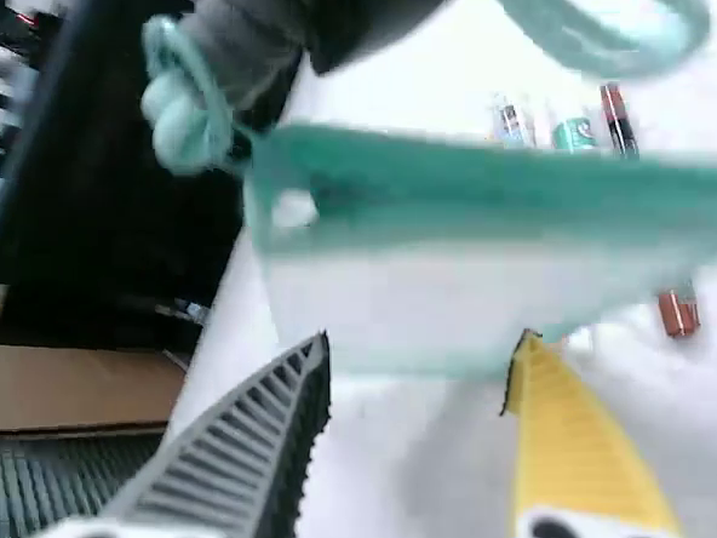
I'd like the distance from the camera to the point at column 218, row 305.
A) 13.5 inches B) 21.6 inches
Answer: B
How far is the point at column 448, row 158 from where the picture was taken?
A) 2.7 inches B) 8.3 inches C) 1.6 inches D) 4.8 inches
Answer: D
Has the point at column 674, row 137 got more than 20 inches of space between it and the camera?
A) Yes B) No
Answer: B
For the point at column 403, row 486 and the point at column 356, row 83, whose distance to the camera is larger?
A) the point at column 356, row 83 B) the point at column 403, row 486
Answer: A
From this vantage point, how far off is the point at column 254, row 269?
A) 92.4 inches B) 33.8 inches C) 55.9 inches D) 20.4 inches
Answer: D
